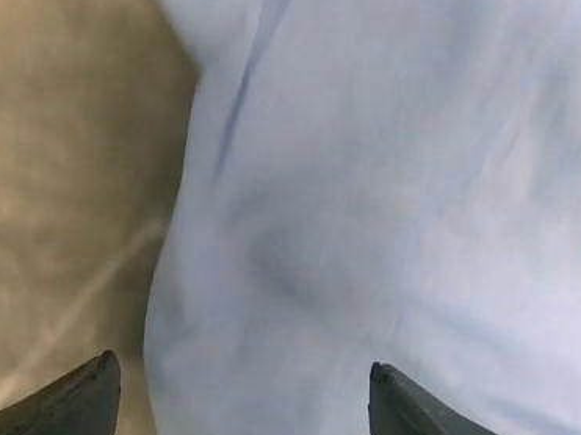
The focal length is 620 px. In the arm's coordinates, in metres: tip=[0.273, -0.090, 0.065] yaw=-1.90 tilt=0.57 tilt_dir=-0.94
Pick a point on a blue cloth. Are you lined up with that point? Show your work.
Blue cloth: at (479, 147)
Going straight down, the gripper lands at: (189, 286)
Error right in the image ≈ 0.102 m
Error up in the image ≈ 0.040 m
Image right, in the arm's axes = (cos(yaw), sin(yaw)) = (cos(-1.90), sin(-1.90)) = (-0.323, -0.946)
Image up, in the arm's axes = (-sin(yaw), cos(yaw)) = (0.946, -0.323)
Move = error right × image right + error up × image up = 0.102 × (-0.323, -0.946) + 0.040 × (0.946, -0.323) = (0.005, -0.109) m
Goal = tip + move = (0.273, -0.090) + (0.005, -0.109) = (0.278, -0.199) m
Length of the move = √(0.005² + (-0.109)²) = 0.109 m
Lined up (within 0.02 m)? 0.109 ≥ 0.02, so no
